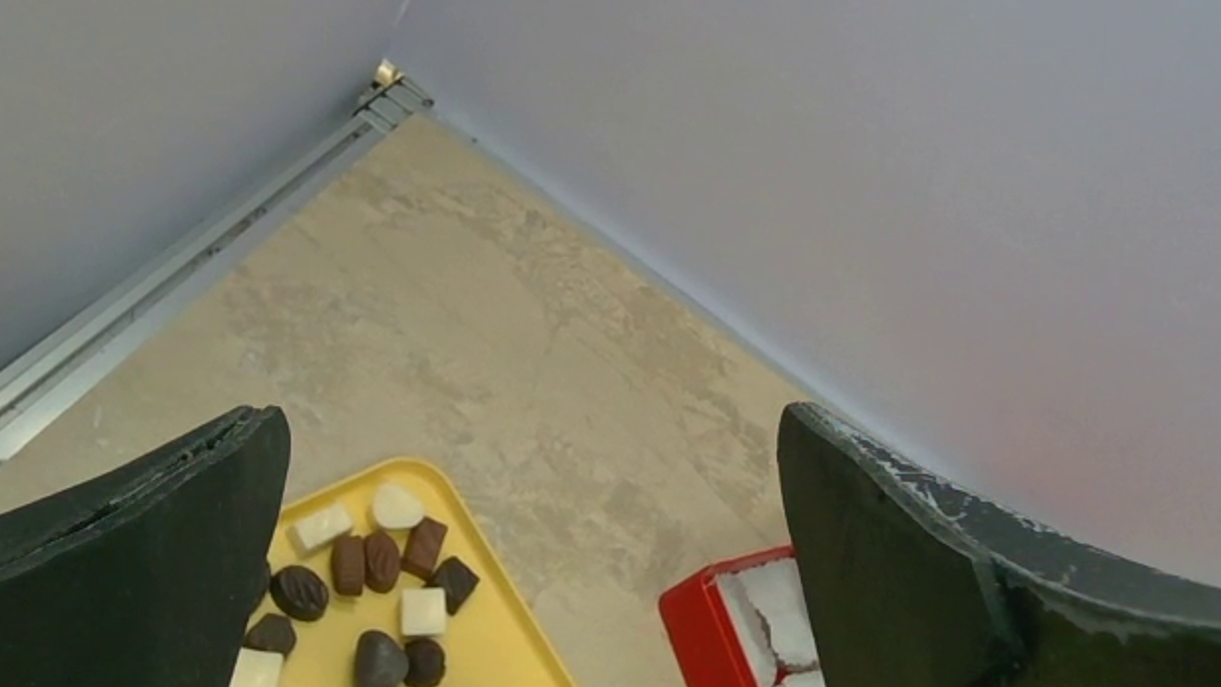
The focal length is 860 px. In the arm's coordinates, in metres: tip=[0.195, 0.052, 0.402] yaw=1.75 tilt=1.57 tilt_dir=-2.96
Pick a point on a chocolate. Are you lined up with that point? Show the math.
Chocolate: pixel (295, 588)
Going straight down, the gripper lands: below the image
Offset right in the image ≈ 0.027 m
Offset up in the image ≈ 0.117 m
Image right, in the arm's axes = (cos(yaw), sin(yaw)) = (cos(1.75), sin(1.75)) = (-0.178, 0.984)
Image up, in the arm's axes = (-sin(yaw), cos(yaw)) = (-0.984, -0.178)
Move = offset right × image right + offset up × image up = 0.027 × (-0.178, 0.984) + 0.117 × (-0.984, -0.178) = (-0.120, 0.006) m
Goal = tip + move = (0.195, 0.052) + (-0.120, 0.006) = (0.075, 0.058) m
Distance to move = √((-0.120)² + 0.006²) = 0.120 m
Lined up (within 0.02 m)? 0.120 ≥ 0.02, so no
